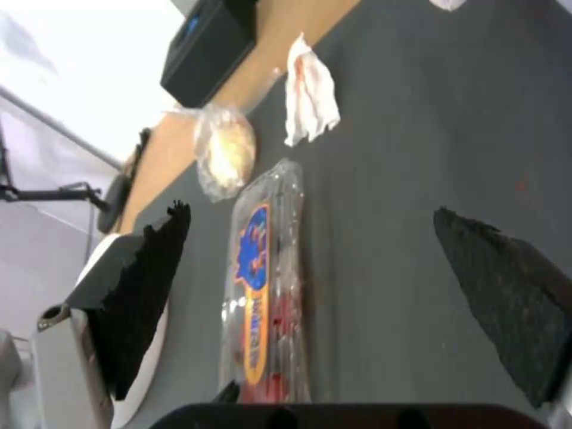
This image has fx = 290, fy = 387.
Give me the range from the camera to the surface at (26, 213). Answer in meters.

1.150 m

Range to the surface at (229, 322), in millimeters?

295 mm

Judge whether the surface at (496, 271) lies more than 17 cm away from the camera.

No

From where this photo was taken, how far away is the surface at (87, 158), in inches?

39.1 in

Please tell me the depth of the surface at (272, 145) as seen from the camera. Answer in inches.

16.2 in

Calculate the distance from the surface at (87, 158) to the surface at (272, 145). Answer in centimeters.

88.5 cm

